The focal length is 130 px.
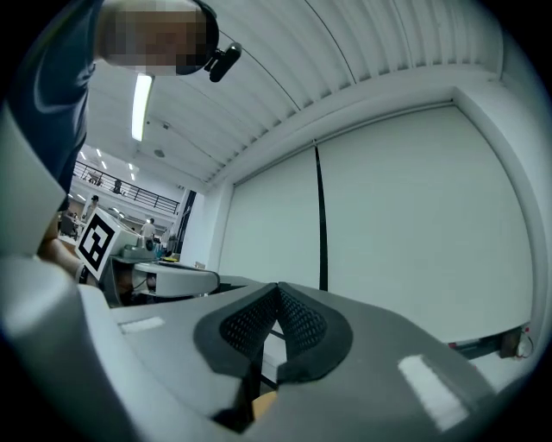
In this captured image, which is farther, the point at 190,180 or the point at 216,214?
the point at 190,180

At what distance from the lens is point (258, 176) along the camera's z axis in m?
1.976

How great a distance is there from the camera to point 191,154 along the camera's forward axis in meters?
1.984

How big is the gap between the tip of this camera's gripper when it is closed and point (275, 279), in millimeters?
1231

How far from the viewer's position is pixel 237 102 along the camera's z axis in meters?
1.196

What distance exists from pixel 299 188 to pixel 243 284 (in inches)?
41.71

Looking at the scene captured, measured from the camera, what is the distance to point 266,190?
68.27 inches

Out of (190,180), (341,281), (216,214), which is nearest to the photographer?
(341,281)

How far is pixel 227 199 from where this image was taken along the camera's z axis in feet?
7.581

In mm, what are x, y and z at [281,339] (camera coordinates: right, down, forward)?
(32, 1219, 1026)

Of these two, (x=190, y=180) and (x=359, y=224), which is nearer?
(x=359, y=224)

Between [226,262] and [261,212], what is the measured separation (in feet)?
3.185

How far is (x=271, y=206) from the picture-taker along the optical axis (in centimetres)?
156.2

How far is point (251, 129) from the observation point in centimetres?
160.3

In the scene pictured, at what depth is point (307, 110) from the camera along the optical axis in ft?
3.972

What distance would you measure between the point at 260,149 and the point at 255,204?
2.535ft

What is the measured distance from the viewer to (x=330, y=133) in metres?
1.251

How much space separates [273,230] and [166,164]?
2797 millimetres

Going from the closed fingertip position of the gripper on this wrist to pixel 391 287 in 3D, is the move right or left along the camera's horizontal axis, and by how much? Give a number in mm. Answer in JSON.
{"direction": "right", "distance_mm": 745}

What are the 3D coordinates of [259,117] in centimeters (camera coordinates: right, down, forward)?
(-24.8, -130.1, 142.2)

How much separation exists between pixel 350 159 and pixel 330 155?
0.234 meters

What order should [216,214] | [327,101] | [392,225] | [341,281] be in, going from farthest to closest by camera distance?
[216,214]
[327,101]
[341,281]
[392,225]

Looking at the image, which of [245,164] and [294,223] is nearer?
[294,223]

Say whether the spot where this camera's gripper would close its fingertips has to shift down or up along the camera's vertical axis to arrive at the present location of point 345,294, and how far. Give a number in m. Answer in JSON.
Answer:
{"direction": "down", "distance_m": 0.521}

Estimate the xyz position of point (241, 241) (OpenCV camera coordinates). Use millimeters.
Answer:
(-520, 316, 1757)

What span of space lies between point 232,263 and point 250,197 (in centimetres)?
101.7

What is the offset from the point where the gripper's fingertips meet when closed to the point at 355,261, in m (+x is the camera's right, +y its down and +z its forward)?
(0.578, 0.261, 0.746)
